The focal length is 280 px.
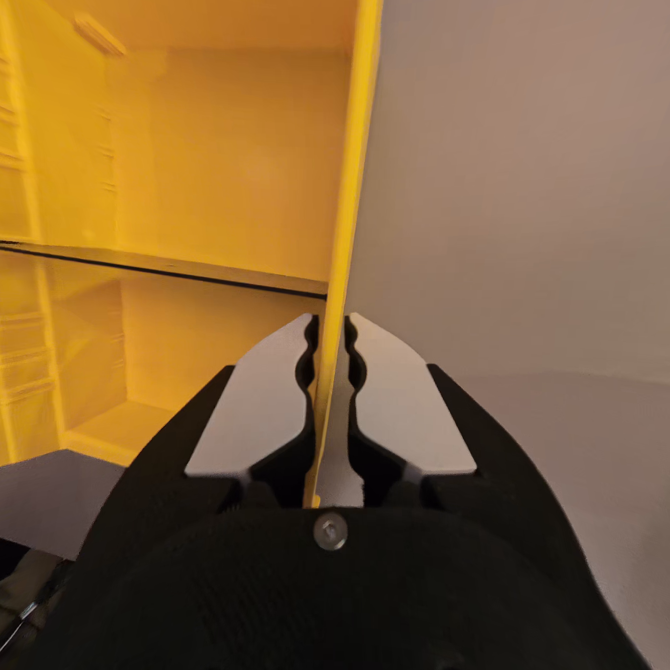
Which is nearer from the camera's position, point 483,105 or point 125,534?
point 125,534

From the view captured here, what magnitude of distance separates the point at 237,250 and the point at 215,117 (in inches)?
3.26

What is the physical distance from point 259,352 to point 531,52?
20.6 centimetres

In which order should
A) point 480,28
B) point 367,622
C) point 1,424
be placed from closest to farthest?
point 367,622 < point 480,28 < point 1,424

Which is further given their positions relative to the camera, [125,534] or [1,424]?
[1,424]

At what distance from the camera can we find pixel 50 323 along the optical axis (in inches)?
7.44

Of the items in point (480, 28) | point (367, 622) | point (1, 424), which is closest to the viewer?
point (367, 622)

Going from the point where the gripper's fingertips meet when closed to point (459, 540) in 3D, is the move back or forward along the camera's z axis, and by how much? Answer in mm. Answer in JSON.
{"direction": "back", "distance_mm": 96}

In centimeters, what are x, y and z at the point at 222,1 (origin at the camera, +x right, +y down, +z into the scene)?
(-5.9, -17.4, 14.7)

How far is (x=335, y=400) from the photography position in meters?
0.21

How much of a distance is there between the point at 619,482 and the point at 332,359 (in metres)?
0.22

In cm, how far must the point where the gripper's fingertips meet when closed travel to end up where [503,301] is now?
11.2

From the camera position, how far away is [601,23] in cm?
13.9

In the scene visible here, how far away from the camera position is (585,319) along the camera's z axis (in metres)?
0.17

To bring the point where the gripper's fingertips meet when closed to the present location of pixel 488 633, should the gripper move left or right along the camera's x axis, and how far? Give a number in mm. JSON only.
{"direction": "right", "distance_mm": 23}

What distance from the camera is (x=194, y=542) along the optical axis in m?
0.05

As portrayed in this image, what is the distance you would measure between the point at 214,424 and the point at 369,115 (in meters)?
0.18

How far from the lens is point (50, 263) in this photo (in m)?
0.18

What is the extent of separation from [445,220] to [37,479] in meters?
0.48

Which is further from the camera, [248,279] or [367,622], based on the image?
[248,279]

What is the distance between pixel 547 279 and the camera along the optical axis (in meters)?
0.17

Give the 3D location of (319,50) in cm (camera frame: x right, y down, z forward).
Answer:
(-0.9, -16.4, 16.2)

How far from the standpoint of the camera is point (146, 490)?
0.06 meters

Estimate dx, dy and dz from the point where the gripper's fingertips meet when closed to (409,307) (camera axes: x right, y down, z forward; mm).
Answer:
(51, -11, 44)

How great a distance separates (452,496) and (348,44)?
22.0cm

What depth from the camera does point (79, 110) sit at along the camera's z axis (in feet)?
0.59

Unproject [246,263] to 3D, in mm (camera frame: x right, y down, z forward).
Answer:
(-63, -51, 200)
